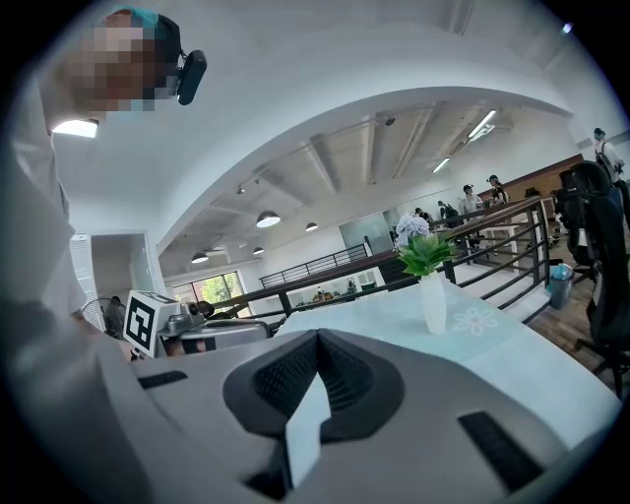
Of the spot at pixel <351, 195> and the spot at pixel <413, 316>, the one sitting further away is the spot at pixel <351, 195>.
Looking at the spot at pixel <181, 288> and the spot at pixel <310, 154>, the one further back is the spot at pixel <181, 288>.
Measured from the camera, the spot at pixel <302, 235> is 5.66 m away.
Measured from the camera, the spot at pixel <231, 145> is 1.20 m away.
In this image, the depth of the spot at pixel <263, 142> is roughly 1.10 m.
